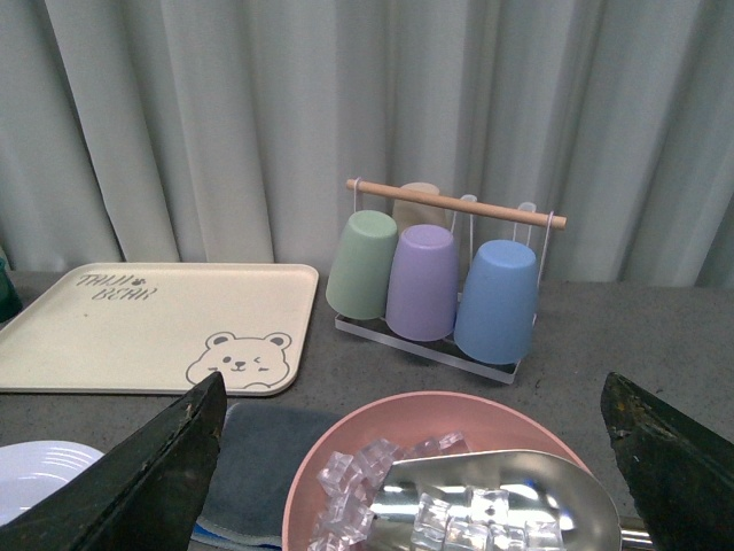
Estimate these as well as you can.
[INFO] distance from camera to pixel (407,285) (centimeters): 46
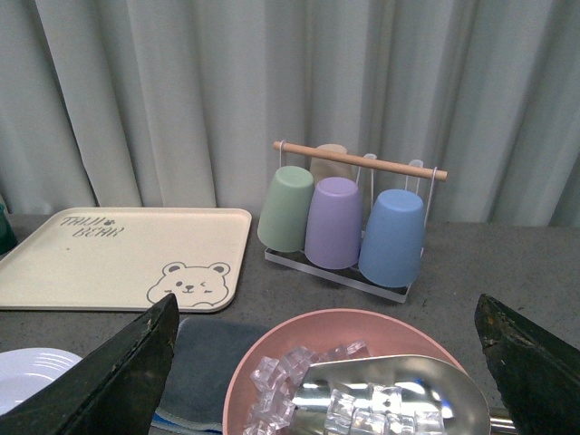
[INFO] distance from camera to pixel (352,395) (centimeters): 30
